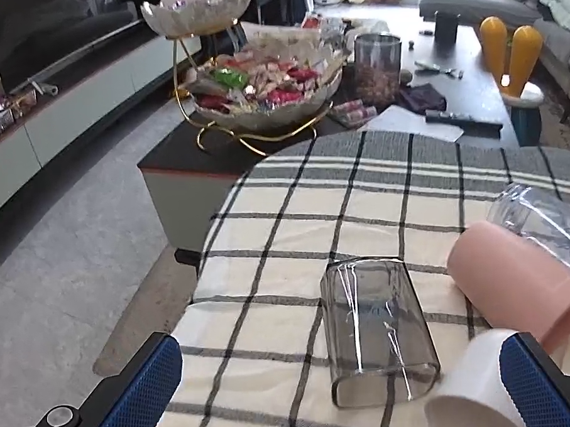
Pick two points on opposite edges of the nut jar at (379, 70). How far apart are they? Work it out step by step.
True size ~ 9.6 cm
Opposite edges: (353, 70), (400, 71)
Apparent size = sqrt((400 - 353)**2 + (71 - 70)**2) = 47 px
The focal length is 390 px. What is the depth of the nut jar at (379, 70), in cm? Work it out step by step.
Depth = focal length * true size / apparent size = 390 * 9.6 / 47 = 79.7 cm
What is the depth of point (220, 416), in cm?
23.4
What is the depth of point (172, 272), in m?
0.989
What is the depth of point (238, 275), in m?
0.329
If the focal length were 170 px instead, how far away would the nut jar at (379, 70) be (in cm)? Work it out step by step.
Depth = focal length * true size / apparent size = 170 * 9.6 / 47 = 34.7 cm
